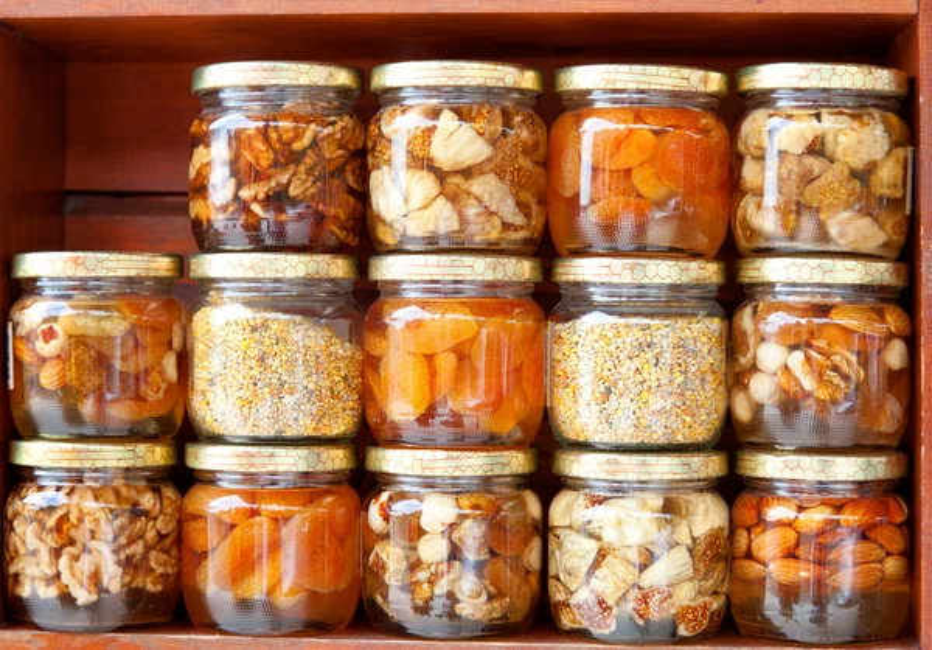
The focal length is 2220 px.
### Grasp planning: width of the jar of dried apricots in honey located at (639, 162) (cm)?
8.6 cm

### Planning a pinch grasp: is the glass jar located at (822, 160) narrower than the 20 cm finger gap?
yes

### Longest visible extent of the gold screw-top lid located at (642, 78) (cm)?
8.3 cm

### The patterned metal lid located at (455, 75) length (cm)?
8.3 cm

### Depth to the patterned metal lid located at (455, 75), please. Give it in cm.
106.9 cm

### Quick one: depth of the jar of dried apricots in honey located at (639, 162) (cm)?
106.2 cm

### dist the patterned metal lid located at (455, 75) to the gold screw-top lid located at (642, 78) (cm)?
9.0 cm

